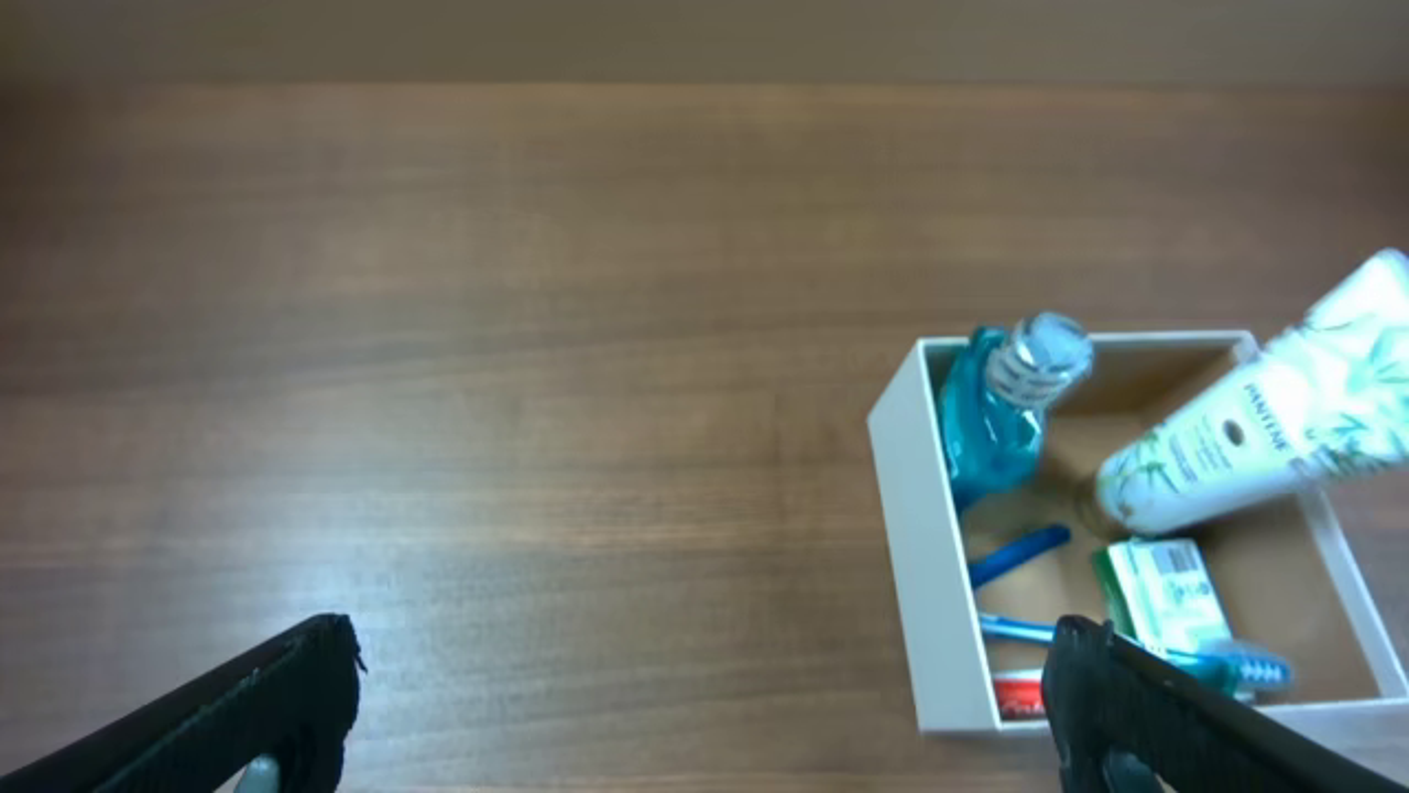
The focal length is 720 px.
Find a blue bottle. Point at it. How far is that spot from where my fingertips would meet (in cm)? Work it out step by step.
Where the fingertips would meet: at (698, 651), depth ~ 9.5 cm
Blue bottle: at (1020, 366), depth ~ 28.5 cm
Ahead = object depth - fingertip depth = 28.5 - 9.5 = 19.0 cm
Right of the fingertips ~ 12.7 cm
Down from the fingertips ~ -4.7 cm
Distance = sqrt(ahead**2 + right**2 + down**2) = sqrt(19.0**2 + 12.7**2 + (-4.7)**2) = 23.3 cm
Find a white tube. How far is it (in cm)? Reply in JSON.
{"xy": [1300, 421], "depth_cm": 29.5}
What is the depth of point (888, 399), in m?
0.415
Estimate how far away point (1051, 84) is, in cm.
59.6
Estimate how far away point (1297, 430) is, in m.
0.296
